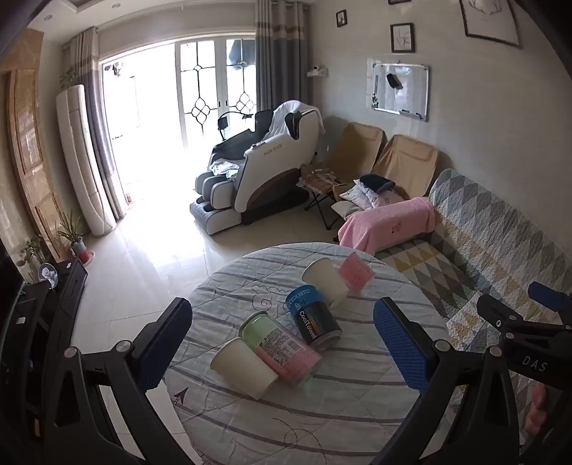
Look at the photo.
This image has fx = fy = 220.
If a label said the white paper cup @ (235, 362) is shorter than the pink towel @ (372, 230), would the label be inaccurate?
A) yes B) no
B) no

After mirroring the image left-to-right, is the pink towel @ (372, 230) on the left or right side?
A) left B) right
A) left

